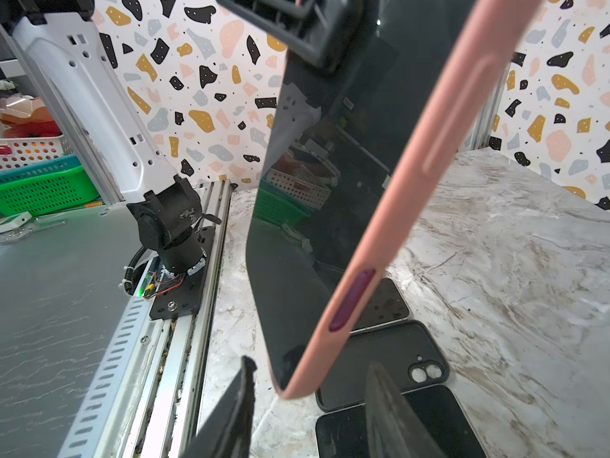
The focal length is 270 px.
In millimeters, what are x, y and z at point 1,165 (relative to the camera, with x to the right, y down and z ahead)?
(-671, -131, 602)

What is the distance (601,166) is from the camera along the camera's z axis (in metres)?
0.495

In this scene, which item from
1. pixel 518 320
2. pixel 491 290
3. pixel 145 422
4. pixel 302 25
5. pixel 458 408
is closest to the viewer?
pixel 302 25

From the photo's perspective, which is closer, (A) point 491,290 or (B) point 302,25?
(B) point 302,25

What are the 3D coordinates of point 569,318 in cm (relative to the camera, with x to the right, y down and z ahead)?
(33.4, 10.6, 33.0)

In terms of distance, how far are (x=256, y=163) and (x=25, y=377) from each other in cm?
55.5

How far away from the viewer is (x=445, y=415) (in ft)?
0.859

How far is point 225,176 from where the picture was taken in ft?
2.398

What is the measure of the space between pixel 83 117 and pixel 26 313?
1.093ft

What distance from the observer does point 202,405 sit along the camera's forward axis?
0.997ft

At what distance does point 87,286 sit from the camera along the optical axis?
0.469 m

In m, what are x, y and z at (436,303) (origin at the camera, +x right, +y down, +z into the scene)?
(0.184, 0.097, 0.369)

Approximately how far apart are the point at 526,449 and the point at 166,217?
466mm

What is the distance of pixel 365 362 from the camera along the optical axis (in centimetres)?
31.4

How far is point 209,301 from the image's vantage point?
41.7cm

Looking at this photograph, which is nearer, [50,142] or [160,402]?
[160,402]

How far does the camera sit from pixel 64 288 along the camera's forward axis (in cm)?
47.1

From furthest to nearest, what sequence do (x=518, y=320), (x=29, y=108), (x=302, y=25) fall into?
(x=29, y=108) → (x=518, y=320) → (x=302, y=25)

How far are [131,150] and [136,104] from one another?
0.366 m

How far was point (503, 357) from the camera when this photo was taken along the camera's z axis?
0.305 m

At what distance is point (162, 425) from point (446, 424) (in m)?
0.294

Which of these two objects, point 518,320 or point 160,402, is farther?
point 518,320

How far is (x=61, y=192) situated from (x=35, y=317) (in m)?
0.356
